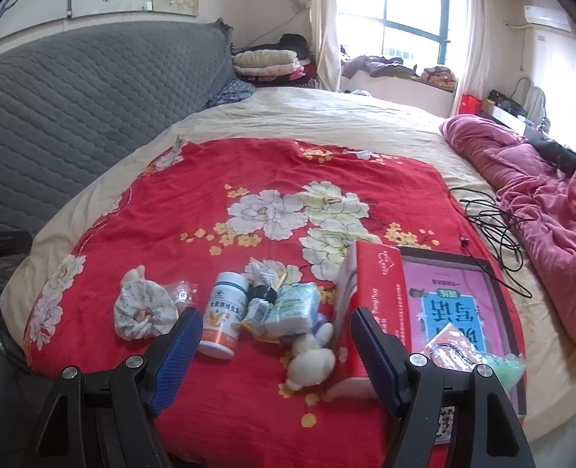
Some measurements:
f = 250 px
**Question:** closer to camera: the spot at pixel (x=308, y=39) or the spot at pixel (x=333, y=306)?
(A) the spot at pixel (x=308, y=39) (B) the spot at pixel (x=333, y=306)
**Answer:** B

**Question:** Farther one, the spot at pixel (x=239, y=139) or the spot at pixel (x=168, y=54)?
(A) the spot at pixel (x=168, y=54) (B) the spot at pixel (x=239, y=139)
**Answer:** A

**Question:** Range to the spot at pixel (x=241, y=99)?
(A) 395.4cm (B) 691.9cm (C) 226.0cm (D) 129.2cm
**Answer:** D

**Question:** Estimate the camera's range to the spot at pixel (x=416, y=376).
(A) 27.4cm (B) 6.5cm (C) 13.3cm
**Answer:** B

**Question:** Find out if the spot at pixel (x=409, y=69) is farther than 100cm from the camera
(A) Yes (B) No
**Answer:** A

